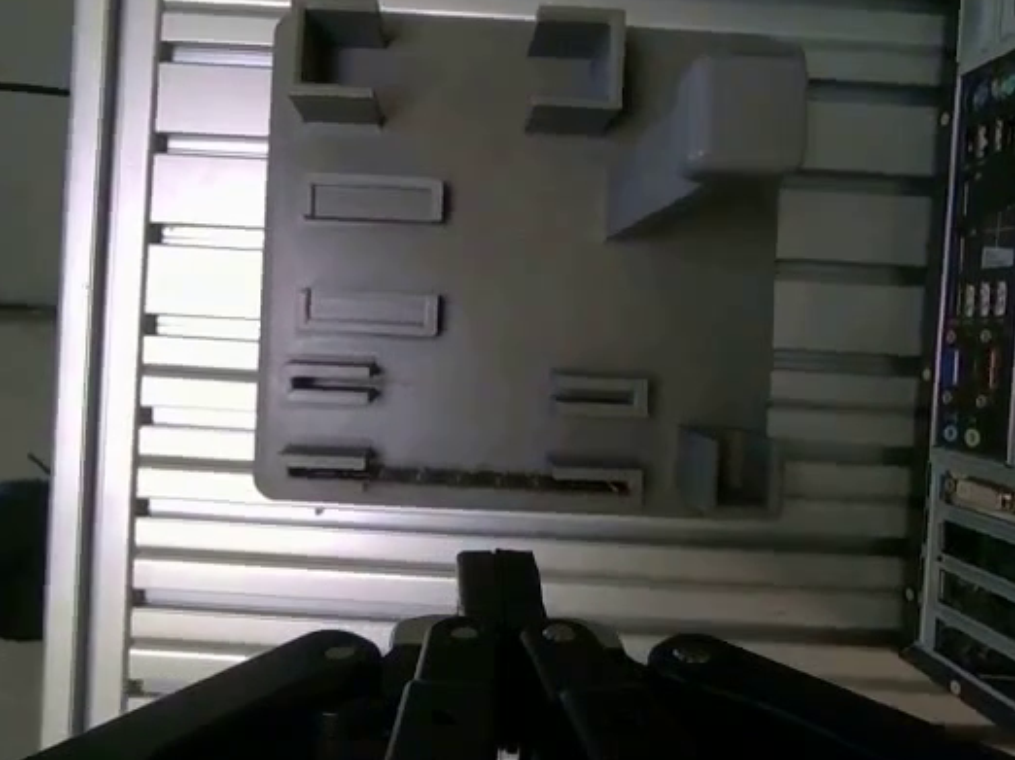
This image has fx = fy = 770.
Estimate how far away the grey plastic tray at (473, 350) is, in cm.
32.6
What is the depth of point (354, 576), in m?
0.332
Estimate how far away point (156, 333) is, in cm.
33.6
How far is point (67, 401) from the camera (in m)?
0.332
